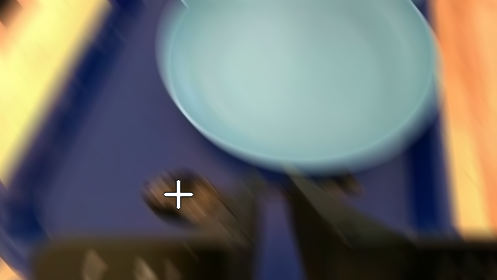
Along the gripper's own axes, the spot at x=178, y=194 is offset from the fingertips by 6.7 cm to the left, 4.9 cm down and 7.4 cm forward.
